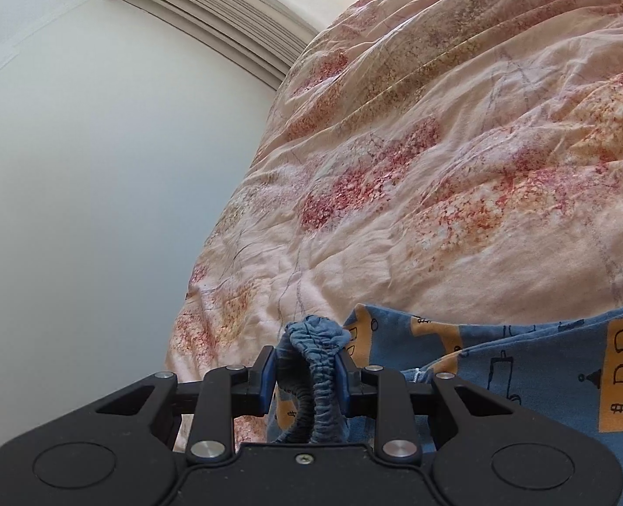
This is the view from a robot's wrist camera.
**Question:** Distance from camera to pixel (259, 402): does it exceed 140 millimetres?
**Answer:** no

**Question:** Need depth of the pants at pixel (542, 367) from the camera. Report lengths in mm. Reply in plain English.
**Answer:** About 133 millimetres.

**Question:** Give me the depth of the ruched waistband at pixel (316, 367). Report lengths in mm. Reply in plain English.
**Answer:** Roughly 119 millimetres from the viewpoint.

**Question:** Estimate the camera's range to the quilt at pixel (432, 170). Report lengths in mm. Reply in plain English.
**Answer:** Looks like 319 millimetres.

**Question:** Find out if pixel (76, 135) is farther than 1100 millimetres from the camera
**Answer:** yes

